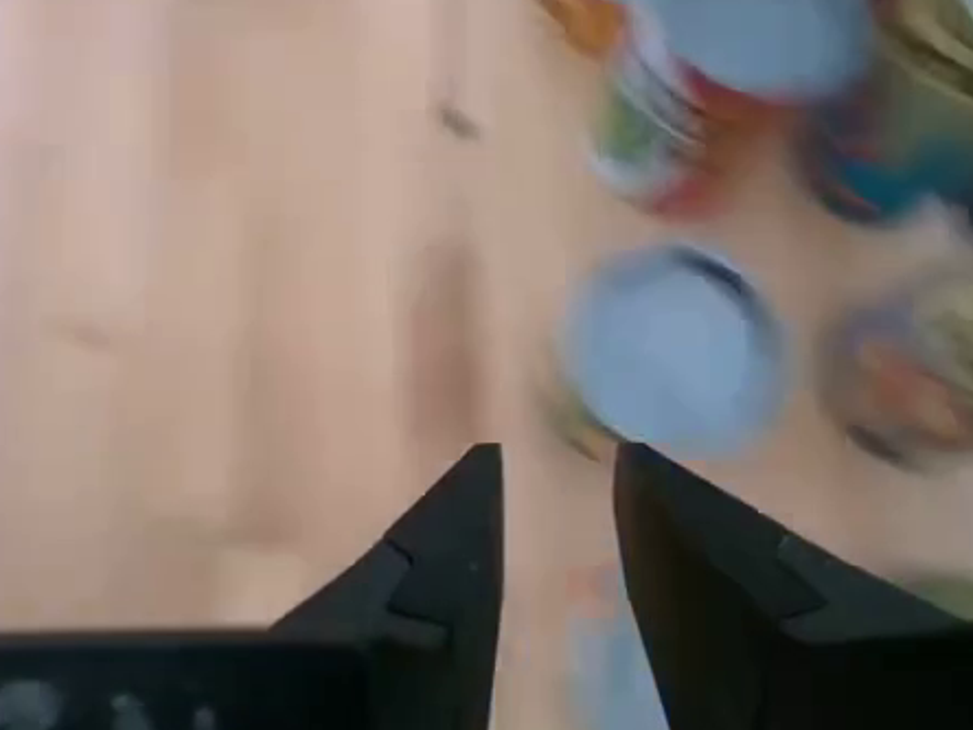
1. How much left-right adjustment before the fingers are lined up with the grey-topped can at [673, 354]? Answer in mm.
43 to the right
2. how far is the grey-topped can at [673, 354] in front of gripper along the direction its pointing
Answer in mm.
103
